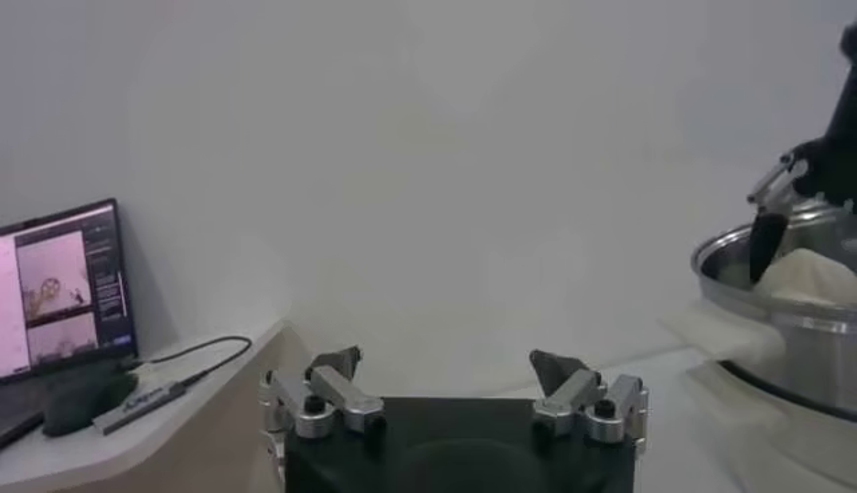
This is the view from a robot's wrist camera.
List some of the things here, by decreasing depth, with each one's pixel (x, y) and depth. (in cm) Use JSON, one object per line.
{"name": "black laptop", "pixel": [66, 312], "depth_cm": 68.2}
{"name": "black computer mouse", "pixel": [72, 409], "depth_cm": 45.2}
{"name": "white electric cooker", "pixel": [775, 379], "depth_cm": 30.6}
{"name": "silver metal pot", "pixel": [817, 362], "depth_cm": 27.8}

